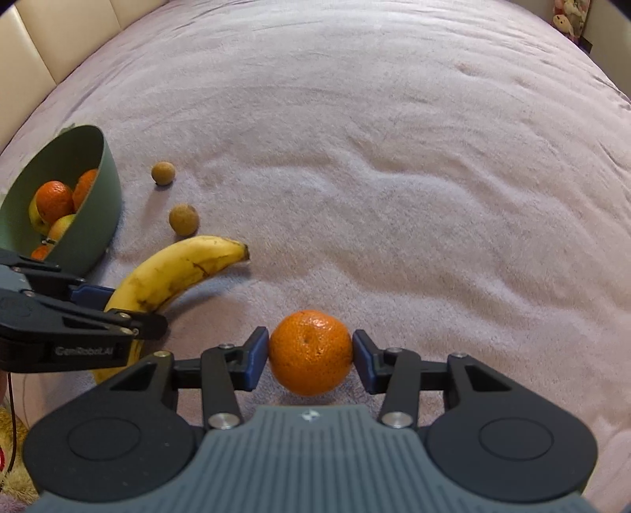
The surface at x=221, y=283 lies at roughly 0.216 m from the camera.
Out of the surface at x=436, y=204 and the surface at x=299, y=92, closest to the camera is the surface at x=436, y=204.
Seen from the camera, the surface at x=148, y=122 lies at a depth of 0.338 m.
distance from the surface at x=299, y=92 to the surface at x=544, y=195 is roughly 0.298 m
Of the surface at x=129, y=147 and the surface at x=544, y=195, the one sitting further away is the surface at x=129, y=147.
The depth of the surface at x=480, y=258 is 0.198 m.
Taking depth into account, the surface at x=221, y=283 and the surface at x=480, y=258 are 0.196 m apart.
